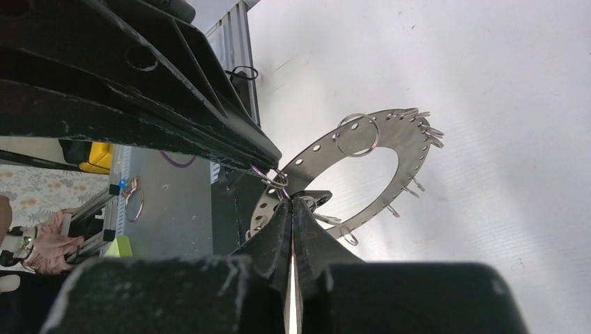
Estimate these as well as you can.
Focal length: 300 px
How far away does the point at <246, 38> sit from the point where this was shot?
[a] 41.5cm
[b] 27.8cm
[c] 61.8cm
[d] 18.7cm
c
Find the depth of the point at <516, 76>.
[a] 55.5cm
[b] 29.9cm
b
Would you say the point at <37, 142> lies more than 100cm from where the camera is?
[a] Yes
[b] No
a
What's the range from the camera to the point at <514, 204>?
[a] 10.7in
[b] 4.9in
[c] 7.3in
a
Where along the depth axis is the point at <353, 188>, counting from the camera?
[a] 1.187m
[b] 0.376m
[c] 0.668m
b
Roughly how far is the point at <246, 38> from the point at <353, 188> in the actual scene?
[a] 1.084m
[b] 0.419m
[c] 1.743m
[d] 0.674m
b
